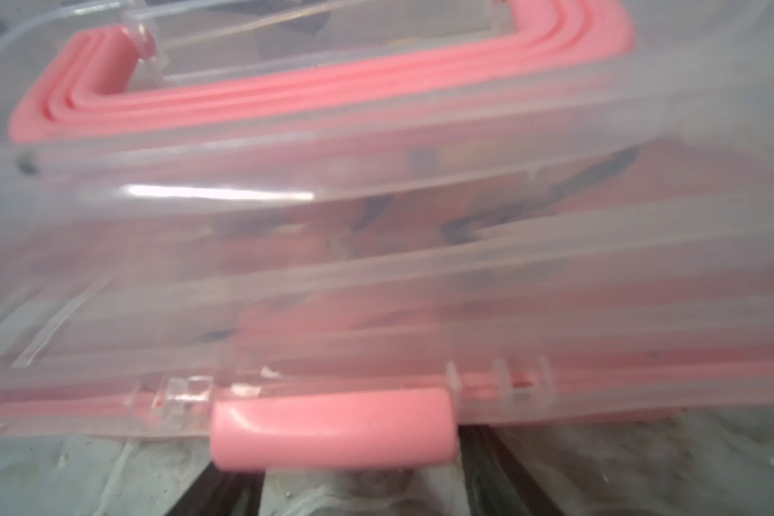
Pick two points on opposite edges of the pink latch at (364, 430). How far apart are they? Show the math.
Physical size ≈ 4.9 cm
Edge pixels: (210, 439), (456, 425)
Size in the image = √((456 - 210)² + (439 - 425)²) = 246 px
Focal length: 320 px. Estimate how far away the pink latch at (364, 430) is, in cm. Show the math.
Depth = focal length × physical size / size in the image = 320 × 4.9 / 246 = 6.4 cm
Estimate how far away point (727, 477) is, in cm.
11.1
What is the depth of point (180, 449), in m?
0.14
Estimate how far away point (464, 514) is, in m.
0.12
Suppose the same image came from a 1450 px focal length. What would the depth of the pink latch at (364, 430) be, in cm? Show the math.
Depth = focal length × physical size / size in the image = 1450 × 4.9 / 246 = 28.9 cm
